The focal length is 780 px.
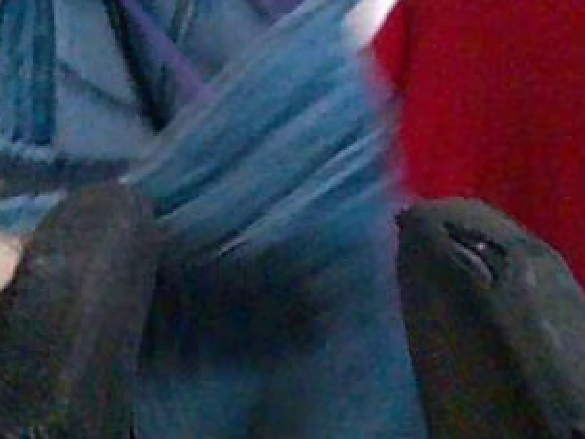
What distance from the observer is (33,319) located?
68 mm

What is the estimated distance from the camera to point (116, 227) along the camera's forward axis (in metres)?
0.084

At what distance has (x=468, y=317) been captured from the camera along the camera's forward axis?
7.9 centimetres

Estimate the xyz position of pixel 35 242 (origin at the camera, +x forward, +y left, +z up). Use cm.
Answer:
(8.0, 2.7, -0.2)

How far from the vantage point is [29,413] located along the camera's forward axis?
0.060 metres

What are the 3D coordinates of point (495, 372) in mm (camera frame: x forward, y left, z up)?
(74, -18, -14)

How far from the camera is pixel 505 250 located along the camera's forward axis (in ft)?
0.263

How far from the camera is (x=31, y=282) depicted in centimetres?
7.3

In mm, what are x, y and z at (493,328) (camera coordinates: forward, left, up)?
(74, -18, -10)

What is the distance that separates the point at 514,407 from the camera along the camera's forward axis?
0.070m

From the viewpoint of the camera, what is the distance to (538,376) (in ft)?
0.224

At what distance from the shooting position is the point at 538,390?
0.222ft
